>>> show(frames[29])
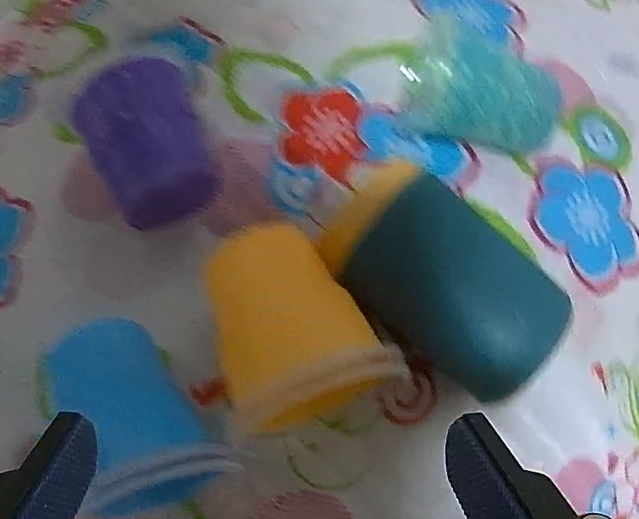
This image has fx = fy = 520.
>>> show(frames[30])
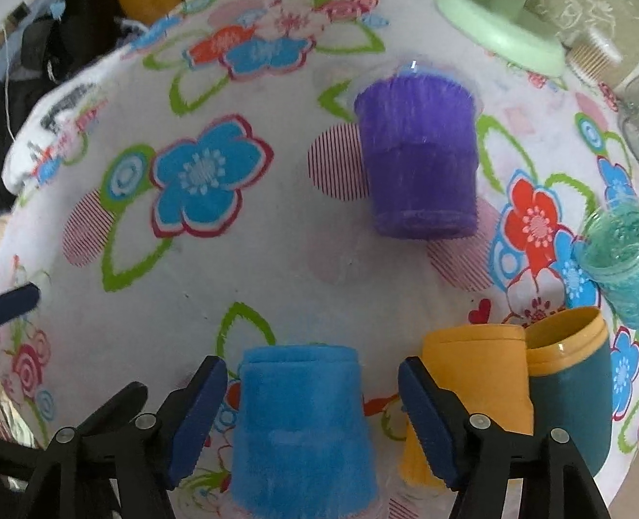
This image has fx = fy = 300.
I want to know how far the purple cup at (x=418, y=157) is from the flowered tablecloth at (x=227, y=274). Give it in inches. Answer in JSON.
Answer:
{"estimate_in": 4.7}
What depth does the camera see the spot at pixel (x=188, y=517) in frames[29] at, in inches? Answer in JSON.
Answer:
{"estimate_in": 8.6}
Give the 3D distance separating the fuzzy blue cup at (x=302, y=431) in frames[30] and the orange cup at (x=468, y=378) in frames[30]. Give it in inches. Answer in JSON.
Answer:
{"estimate_in": 2.8}
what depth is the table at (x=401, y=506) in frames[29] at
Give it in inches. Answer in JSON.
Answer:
{"estimate_in": 8.7}
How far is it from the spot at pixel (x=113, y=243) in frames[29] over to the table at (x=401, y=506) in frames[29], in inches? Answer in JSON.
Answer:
{"estimate_in": 8.1}
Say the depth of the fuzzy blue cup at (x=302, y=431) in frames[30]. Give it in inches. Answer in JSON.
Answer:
{"estimate_in": 3.6}
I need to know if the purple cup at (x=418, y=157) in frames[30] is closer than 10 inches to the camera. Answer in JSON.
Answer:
{"estimate": true}
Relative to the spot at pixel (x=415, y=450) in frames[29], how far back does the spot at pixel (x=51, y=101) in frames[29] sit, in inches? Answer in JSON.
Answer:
{"estimate_in": 3.4}
